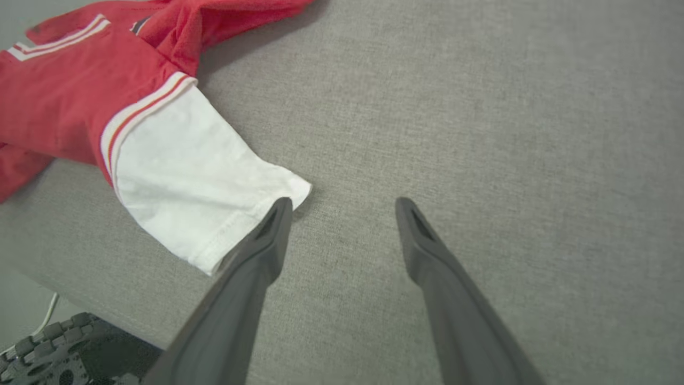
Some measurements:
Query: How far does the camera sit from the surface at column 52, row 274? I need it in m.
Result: 0.183
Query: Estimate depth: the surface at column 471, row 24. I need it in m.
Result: 0.201
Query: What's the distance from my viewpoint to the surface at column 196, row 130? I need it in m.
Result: 0.167
